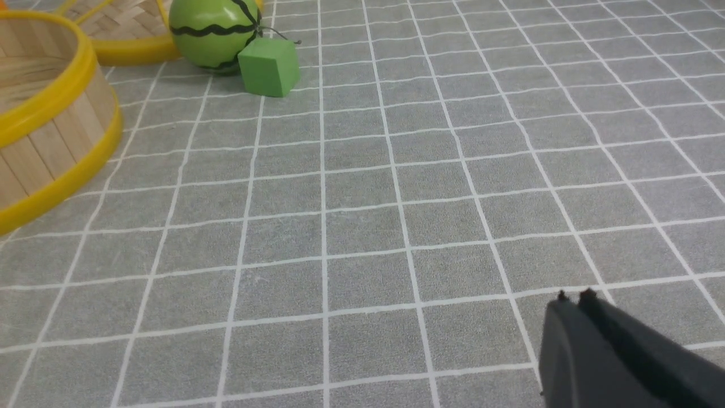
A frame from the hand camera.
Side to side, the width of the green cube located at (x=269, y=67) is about 4.8 centimeters.
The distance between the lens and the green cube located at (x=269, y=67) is 40.7 centimeters.
